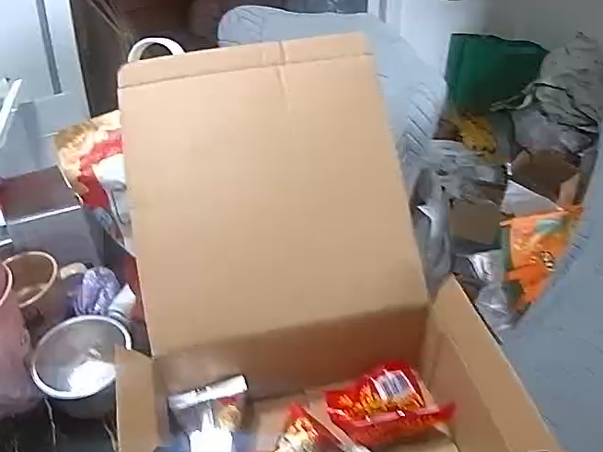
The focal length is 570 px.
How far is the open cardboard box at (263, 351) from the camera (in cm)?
42.4
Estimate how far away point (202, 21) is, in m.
3.13
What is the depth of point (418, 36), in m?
1.93
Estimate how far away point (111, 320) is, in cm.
49.5
